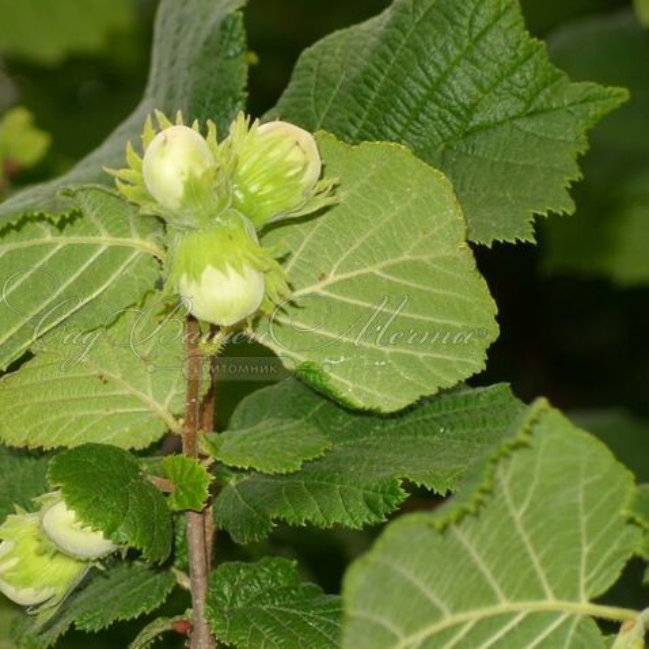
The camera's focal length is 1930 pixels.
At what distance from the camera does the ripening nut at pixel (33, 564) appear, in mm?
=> 414
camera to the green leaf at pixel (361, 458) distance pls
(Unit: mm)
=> 428
